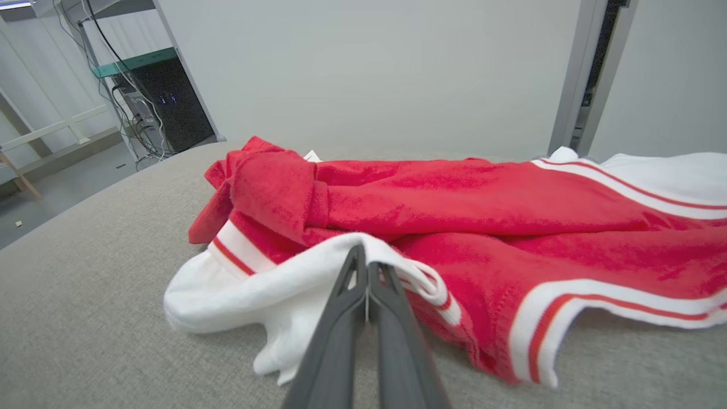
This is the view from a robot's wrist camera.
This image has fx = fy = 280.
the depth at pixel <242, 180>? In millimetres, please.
Looks like 134 mm.
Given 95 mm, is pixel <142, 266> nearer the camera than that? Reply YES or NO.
NO
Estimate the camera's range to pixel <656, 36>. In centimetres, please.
Looks like 36.3 cm.
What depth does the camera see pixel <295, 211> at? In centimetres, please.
Roughly 13.2 cm from the viewpoint.
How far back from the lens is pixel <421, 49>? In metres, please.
Roughly 0.512 m from the viewpoint.
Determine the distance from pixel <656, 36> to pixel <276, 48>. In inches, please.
My estimate is 27.4 in.
